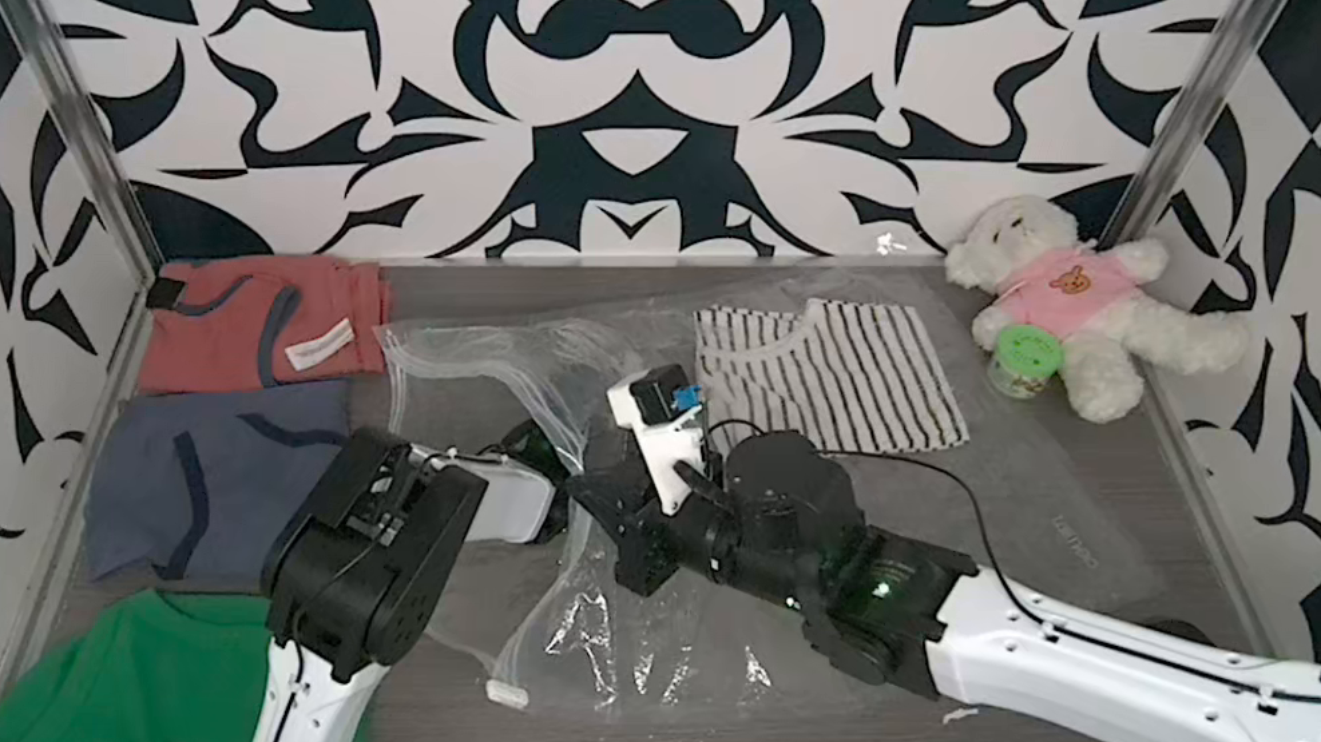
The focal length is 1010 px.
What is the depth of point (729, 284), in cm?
120.4
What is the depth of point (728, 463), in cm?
59.3
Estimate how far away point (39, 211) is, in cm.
103.8
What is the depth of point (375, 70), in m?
1.063
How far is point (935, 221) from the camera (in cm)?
121.6
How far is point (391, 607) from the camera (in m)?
0.583
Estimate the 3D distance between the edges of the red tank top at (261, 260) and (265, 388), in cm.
17.5
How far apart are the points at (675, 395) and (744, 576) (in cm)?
12.2
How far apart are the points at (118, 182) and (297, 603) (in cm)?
74.1
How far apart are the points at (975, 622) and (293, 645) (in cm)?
39.3
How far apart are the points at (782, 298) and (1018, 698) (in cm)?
68.9
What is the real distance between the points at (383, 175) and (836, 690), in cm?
72.9
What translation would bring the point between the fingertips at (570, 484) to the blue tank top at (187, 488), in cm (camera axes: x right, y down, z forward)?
-38.1, 3.3, 24.9
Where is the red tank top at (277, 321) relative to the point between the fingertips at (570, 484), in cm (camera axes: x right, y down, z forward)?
-33.0, -13.7, 36.8
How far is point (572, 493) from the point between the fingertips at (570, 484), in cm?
0.8
